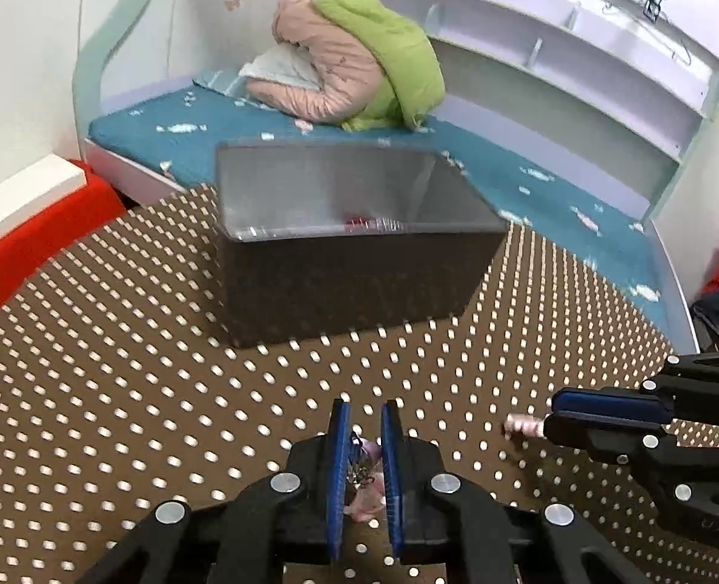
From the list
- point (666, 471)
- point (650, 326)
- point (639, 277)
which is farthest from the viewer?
point (639, 277)

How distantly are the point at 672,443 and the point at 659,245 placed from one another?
4.568ft

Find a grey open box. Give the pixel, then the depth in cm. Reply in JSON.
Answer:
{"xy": [344, 243], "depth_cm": 15.2}

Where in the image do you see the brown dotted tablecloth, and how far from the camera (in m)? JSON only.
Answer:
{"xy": [120, 389], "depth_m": 0.143}

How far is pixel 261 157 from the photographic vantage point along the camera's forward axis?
0.20 m

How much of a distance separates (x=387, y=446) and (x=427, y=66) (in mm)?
1399

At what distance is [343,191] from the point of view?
9.52 inches

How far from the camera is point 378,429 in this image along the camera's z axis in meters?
0.16

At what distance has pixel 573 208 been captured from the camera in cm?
117.5

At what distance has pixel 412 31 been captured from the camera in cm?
112.2

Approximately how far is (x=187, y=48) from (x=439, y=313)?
1587 millimetres

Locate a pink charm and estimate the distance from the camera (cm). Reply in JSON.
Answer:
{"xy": [367, 467], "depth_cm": 11.2}

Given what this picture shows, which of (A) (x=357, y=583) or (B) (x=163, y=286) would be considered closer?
(A) (x=357, y=583)

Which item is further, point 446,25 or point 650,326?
point 446,25

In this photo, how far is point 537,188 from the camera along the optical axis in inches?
47.83

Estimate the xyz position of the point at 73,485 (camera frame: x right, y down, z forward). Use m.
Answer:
(-0.121, 0.078, 0.105)

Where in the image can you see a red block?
[42, 231]

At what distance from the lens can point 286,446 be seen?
5.79 inches

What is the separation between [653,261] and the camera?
104.9 centimetres

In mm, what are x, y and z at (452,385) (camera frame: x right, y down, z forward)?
(49, 49, 187)

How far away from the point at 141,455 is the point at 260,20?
188.8 centimetres
